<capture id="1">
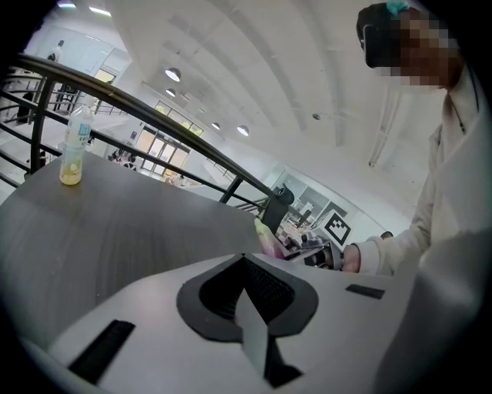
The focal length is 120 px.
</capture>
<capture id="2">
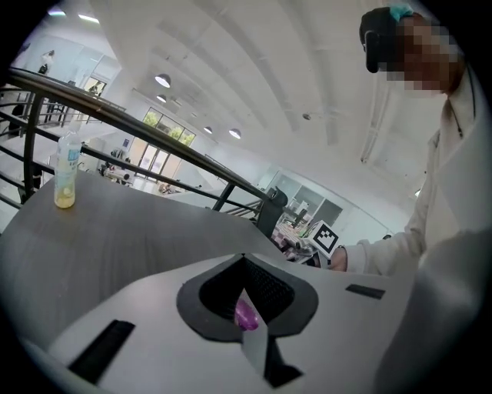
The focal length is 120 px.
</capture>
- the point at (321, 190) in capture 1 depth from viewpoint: 4.1 m
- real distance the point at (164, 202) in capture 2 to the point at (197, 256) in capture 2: 0.3 m
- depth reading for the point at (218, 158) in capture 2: 6.4 m
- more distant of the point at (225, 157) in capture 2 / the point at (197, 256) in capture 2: The point at (225, 157) in capture 2
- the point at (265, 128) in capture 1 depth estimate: 5.0 m
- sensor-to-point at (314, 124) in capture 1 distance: 3.0 m
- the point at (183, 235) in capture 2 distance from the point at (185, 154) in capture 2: 0.5 m
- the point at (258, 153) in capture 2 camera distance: 4.8 m
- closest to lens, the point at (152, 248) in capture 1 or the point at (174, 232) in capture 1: The point at (152, 248) in capture 1
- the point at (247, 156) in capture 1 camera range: 5.4 m
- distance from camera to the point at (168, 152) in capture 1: 6.0 m
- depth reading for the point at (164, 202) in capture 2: 0.5 m
